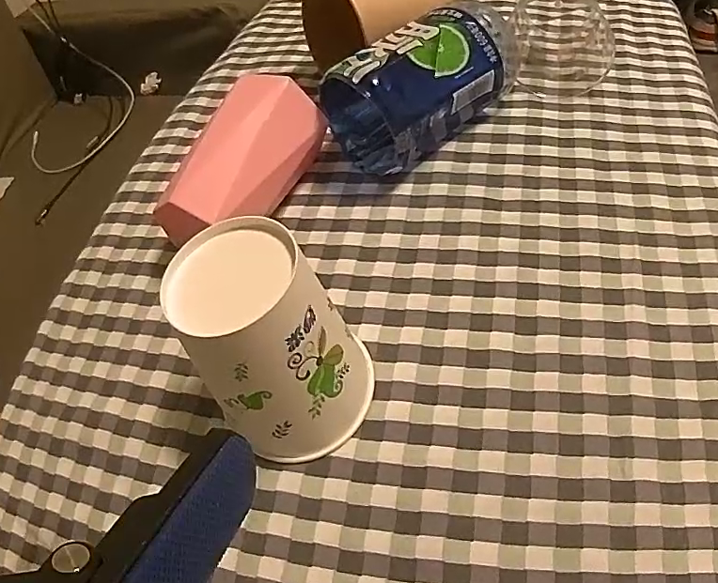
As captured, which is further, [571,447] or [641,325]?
[641,325]

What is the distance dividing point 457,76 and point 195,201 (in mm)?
155

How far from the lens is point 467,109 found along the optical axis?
324 millimetres

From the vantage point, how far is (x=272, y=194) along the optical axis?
1.003ft

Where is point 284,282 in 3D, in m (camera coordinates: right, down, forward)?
(-0.025, -0.003, 0.196)

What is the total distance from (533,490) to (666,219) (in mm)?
161

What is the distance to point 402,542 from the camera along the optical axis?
20.5 cm

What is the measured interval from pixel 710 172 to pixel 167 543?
12.66 inches

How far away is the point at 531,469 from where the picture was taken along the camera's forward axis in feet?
0.69

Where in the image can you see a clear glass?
[562, 33]

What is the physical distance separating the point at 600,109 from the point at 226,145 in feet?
0.75

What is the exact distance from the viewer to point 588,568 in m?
0.18

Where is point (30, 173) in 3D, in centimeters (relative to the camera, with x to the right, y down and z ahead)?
(-55.5, -18.1, 83.6)

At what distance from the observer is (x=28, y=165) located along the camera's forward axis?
2.793ft

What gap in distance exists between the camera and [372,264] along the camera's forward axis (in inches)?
11.55

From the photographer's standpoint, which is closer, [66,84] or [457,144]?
[457,144]

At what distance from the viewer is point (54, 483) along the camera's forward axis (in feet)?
0.83

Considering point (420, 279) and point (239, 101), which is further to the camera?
point (239, 101)
